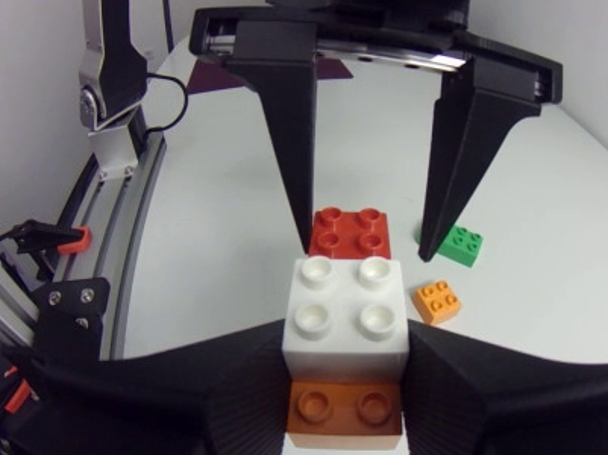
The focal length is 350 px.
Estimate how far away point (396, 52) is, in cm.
12.4
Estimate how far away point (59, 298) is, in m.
0.22
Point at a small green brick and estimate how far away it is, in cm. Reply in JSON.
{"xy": [463, 244], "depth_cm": 34.0}
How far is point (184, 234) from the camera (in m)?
0.34
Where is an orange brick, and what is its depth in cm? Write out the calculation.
Location: (438, 301)
Edge pixels: (416, 311), (453, 293)
Size in the image = sqrt((453 - 416)**2 + (311 - 293)**2) = 41 px
True size ~ 3.6 cm
Distance from the camera = focal length * true size / size in the image = 350 * 3.6 / 41 = 30.7 cm
